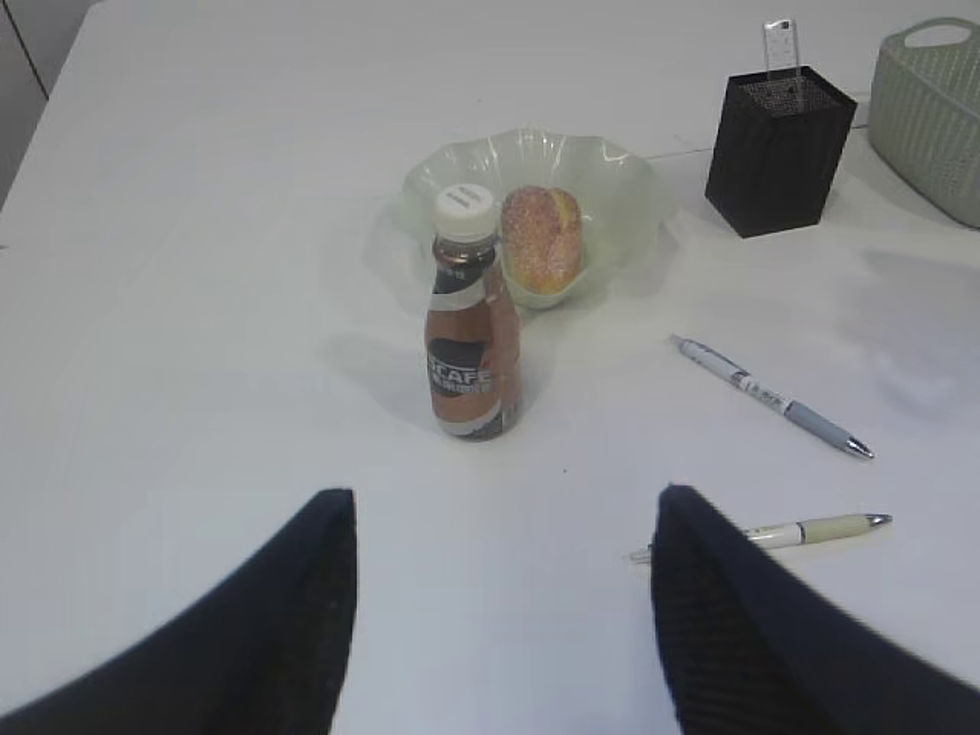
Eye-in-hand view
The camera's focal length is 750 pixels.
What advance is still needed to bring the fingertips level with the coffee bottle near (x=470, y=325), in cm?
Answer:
Something like 29.2 centimeters.
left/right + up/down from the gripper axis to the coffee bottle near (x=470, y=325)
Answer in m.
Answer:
Go 0.016 meters to the left and 0.068 meters down.
